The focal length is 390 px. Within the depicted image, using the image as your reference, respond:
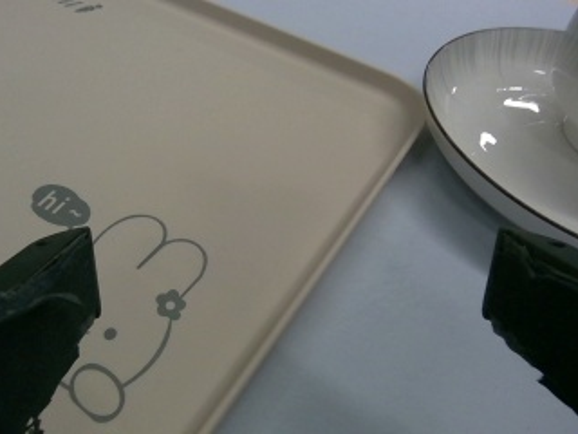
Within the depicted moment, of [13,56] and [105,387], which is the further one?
[13,56]

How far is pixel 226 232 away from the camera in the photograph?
17.4 centimetres

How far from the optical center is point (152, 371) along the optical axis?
0.442ft

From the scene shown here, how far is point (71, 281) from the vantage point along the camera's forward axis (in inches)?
2.88

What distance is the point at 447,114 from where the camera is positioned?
0.229 meters

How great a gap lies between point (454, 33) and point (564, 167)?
0.154 m

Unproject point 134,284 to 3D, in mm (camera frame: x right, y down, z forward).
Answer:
(-62, 27, 153)

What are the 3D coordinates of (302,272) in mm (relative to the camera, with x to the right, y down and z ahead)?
(5, 23, 167)

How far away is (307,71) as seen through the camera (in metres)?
0.257

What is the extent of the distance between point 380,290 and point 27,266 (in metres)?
0.135

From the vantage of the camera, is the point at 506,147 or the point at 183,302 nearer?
the point at 183,302

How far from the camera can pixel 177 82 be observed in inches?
9.33

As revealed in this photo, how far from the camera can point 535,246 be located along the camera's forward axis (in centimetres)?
7.9

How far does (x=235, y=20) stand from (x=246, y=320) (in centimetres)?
22.0

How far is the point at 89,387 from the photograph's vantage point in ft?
0.422

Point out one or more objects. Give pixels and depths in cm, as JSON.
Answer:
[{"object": "saucer", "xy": [508, 136], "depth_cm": 22.8}]

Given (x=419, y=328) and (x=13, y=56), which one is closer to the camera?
(x=419, y=328)

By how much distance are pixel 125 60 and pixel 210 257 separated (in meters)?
0.160
